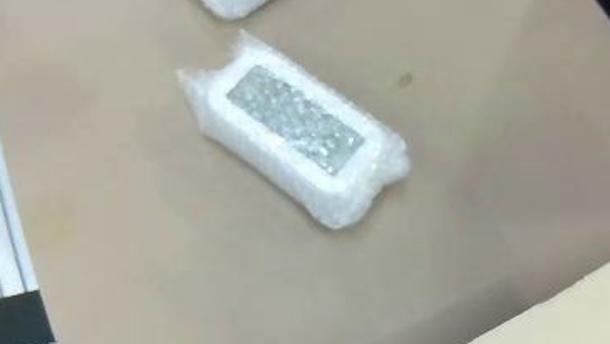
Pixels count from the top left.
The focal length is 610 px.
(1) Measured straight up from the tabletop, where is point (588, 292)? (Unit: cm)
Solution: Its height is 12.5 centimeters.
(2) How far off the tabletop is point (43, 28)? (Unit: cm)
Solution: It's 0.0 centimeters up.
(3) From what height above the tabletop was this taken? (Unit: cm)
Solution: The camera is at 45.9 centimeters.
